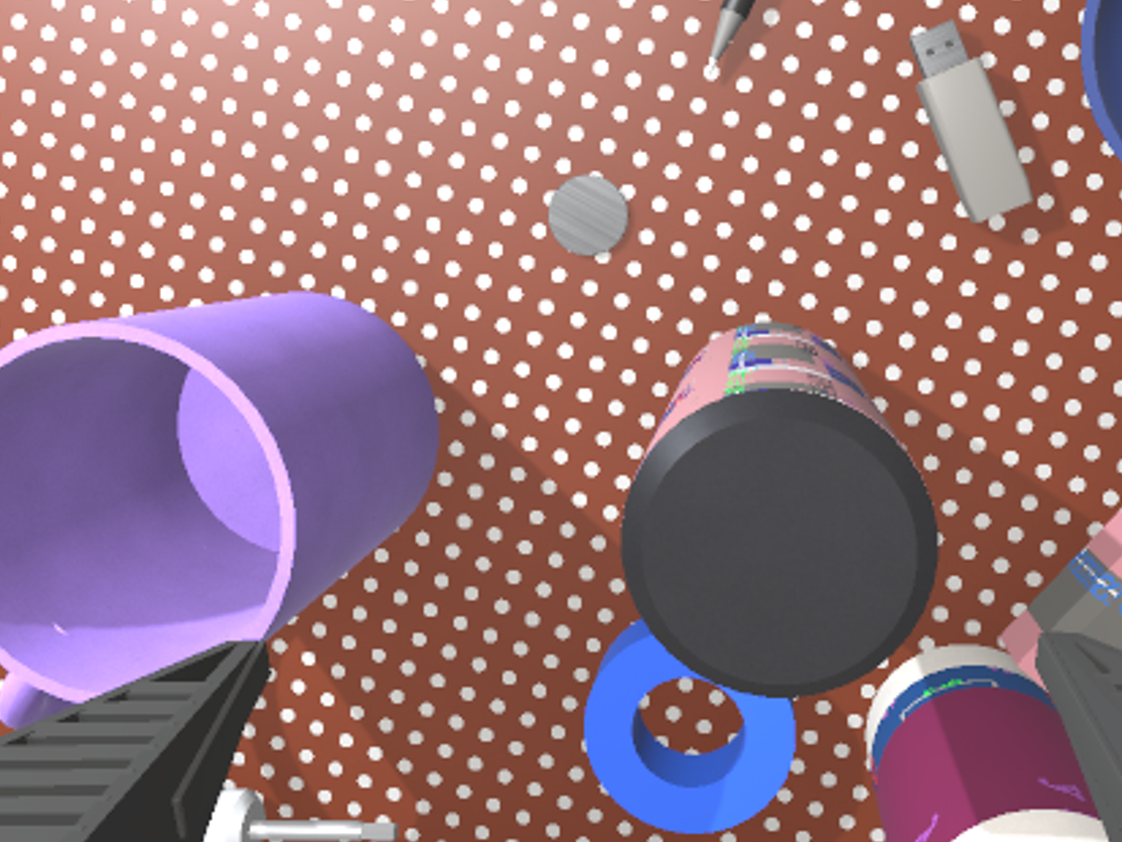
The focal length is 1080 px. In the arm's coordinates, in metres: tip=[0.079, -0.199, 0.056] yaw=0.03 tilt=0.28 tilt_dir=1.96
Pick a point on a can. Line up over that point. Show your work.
Can: pixel (778, 520)
Going straight down, the gripper lands at: (693, 482)
Offset right in the image: about 0.014 m
Offset up in the image: about -0.005 m
Image right, in the arm's axes = (cos(yaw), sin(yaw)) = (cos(0.03), sin(0.03)) = (1.000, 0.030)
Image up, in the arm's axes = (-sin(yaw), cos(yaw)) = (-0.030, 1.000)
Move = offset right * image right + offset up * image up = 0.014 * (1.000, 0.030) + (-0.005) * (-0.030, 1.000) = (0.014, -0.005) m
New position = tip + move = (0.079, -0.199) + (0.014, -0.005) = (0.093, -0.204) m
Distance to move = sqrt(0.014^2 + (-0.005)^2) = 0.015 m
Lined up already (within 0.02 m)? 0.015 < 0.02, so yes
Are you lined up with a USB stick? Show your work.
USB stick: pixel (968, 126)
Going straight down, the gripper lands at: (693, 482)
Offset right in the image: about 0.067 m
Offset up in the image: about 0.068 m
Image right, in the arm's axes = (cos(yaw), sin(yaw)) = (cos(0.03), sin(0.03)) = (1.000, 0.030)
Image up, in the arm's axes = (-sin(yaw), cos(yaw)) = (-0.030, 1.000)
Move = offset right * image right + offset up * image up = 0.067 * (1.000, 0.030) + 0.068 * (-0.030, 1.000) = (0.065, 0.070) m
New position = tip + move = (0.079, -0.199) + (0.065, 0.070) = (0.144, -0.129) m
Distance to move = sqrt(0.065^2 + 0.070^2) = 0.096 m
Lined up (within 0.02 m)? 0.096 >= 0.02, so no
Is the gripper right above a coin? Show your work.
Coin: pixel (588, 215)
Going straight down, the gripper lands at: (693, 482)
Offset right in the image: about -0.037 m
Offset up in the image: about 0.045 m
Image right, in the arm's axes = (cos(yaw), sin(yaw)) = (cos(0.03), sin(0.03)) = (1.000, 0.030)
Image up, in the arm's axes = (-sin(yaw), cos(yaw)) = (-0.030, 1.000)
Move = offset right * image right + offset up * image up = -0.037 * (1.000, 0.030) + 0.045 * (-0.030, 1.000) = (-0.038, 0.044) m
New position = tip + move = (0.079, -0.199) + (-0.038, 0.044) = (0.041, -0.155) m
Distance to move = sqrt((-0.038)^2 + 0.044^2) = 0.058 m
Lined up (within 0.02 m)? 0.058 >= 0.02, so no
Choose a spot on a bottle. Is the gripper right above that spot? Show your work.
Bottle: pixel (995, 829)
Going straight down, the gripper lands at: (693, 482)
Offset right in the image: about 0.060 m
Offset up in the image: about -0.081 m
Image right, in the arm's axes = (cos(yaw), sin(yaw)) = (cos(0.03), sin(0.03)) = (1.000, 0.030)
Image up, in the arm's axes = (-sin(yaw), cos(yaw)) = (-0.030, 1.000)
Move = offset right * image right + offset up * image up = 0.060 * (1.000, 0.030) + (-0.081) * (-0.030, 1.000) = (0.062, -0.079) m
New position = tip + move = (0.079, -0.199) + (0.062, -0.079) = (0.141, -0.278) m
Distance to move = sqrt(0.062^2 + (-0.079)^2) = 0.100 m
Lined up (within 0.02 m)? 0.100 >= 0.02, so no
